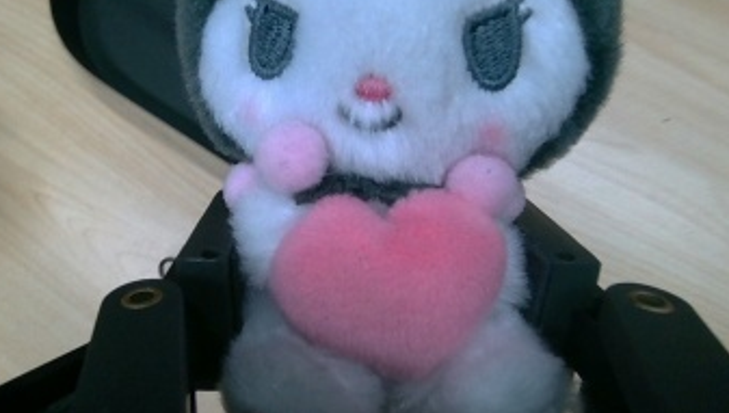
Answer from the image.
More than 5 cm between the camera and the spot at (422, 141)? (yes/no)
Yes.

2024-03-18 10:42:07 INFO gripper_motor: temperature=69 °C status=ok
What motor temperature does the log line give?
The log line gives a motor temperature of 69 °C.

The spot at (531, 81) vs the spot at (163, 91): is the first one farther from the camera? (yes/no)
No.

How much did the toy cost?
I can't tell what the toy cost from the photo.

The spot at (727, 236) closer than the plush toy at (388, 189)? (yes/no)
No.

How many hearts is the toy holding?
The toy is holding one heart.

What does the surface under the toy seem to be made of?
It seems to be made of light wood, or something with a wood-grain finish.

